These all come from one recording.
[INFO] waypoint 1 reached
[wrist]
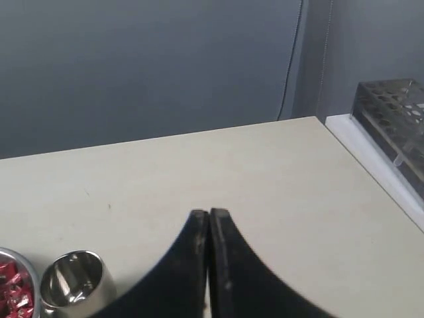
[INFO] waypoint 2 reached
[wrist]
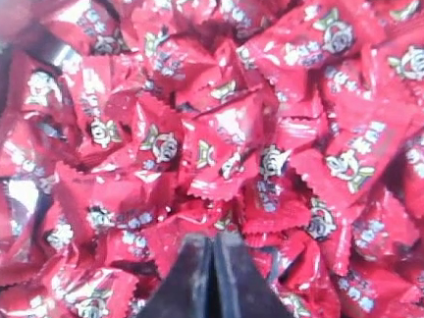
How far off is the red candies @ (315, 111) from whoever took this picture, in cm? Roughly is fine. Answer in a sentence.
The red candies @ (315, 111) sit 17 cm from the camera.
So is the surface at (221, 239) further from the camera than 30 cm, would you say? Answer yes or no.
no
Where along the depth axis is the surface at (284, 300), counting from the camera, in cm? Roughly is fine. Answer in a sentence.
From where the picture was taken, the surface at (284, 300) is about 17 cm away.
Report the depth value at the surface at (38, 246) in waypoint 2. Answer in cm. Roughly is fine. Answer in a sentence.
Judging by eye, the surface at (38, 246) in waypoint 2 is 19 cm from the camera.
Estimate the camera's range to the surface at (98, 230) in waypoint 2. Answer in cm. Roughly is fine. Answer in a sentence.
The surface at (98, 230) in waypoint 2 is at a depth of 18 cm.
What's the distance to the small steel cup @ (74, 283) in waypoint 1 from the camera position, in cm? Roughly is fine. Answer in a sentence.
From the lens, the small steel cup @ (74, 283) in waypoint 1 is about 38 cm away.
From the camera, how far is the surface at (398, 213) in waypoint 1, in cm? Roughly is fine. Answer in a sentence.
The camera sees the surface at (398, 213) in waypoint 1 at a depth of 51 cm.
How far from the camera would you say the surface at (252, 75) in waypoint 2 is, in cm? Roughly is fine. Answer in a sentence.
The photo places the surface at (252, 75) in waypoint 2 at a depth of 17 cm.
